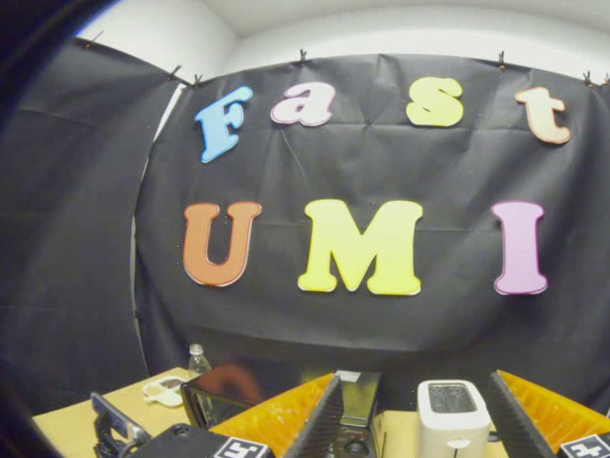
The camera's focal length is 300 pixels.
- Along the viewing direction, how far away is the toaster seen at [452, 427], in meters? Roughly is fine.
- The toaster seen at [452, 427] sits about 0.33 m away.
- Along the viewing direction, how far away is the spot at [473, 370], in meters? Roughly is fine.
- The spot at [473, 370] sits about 0.64 m away.
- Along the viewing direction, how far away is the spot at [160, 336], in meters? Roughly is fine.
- The spot at [160, 336] sits about 1.01 m away.
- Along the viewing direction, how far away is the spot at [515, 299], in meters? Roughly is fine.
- The spot at [515, 299] sits about 0.64 m away.
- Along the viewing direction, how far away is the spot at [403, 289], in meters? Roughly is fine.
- The spot at [403, 289] sits about 0.77 m away.
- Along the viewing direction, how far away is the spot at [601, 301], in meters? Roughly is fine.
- The spot at [601, 301] sits about 0.51 m away.
